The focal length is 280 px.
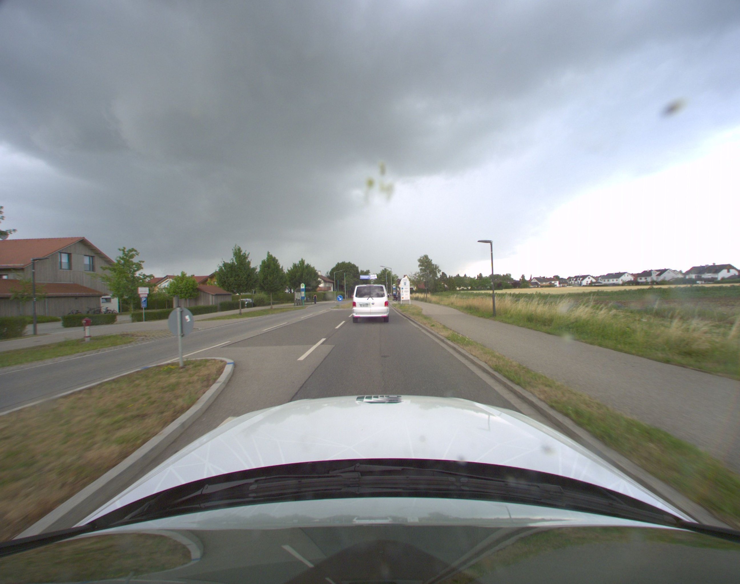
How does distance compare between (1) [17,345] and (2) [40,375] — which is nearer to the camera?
(2) [40,375]

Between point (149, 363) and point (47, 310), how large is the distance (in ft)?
120

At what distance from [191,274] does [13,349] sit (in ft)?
77.0

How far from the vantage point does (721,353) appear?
206 inches

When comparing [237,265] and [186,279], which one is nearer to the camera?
[237,265]

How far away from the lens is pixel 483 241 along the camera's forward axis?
1452 cm

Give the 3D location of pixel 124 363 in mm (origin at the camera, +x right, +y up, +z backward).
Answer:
(-6054, -1737, -6699)

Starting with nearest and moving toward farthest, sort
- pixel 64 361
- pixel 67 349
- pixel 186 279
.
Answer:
1. pixel 64 361
2. pixel 67 349
3. pixel 186 279

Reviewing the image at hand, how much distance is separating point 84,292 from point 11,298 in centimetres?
649

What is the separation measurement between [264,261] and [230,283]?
8529mm

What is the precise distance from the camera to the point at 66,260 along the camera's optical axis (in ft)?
114

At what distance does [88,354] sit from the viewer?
8247 mm

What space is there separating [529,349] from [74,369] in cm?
1062

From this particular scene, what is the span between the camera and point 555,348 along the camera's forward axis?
277 inches

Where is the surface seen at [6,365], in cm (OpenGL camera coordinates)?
(-1029, -206, -772)

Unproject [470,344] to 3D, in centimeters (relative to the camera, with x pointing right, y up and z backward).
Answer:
(253, -140, -735)

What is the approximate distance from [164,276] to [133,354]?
69.3m

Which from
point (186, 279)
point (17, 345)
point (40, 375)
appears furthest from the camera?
point (186, 279)

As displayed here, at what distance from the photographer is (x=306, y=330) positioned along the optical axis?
11633mm

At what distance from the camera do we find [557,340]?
8220 millimetres

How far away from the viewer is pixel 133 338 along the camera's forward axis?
41.4 ft

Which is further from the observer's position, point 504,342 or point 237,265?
point 237,265

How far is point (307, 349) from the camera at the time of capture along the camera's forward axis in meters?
7.41
